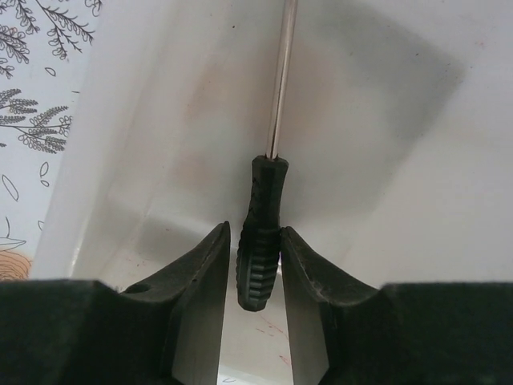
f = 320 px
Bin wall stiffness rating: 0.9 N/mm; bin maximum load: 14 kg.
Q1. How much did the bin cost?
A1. Can't tell from the photo.

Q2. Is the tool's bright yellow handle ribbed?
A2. It's ribbed, but black, not yellow.

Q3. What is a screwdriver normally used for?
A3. It is used for turning screws to tighten or loosen them.

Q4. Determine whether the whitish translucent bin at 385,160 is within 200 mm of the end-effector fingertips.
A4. yes

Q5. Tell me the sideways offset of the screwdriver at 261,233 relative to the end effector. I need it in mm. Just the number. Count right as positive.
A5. 3

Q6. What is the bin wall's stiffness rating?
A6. The bin wall's stiffness rating is 0.9 N/mm.

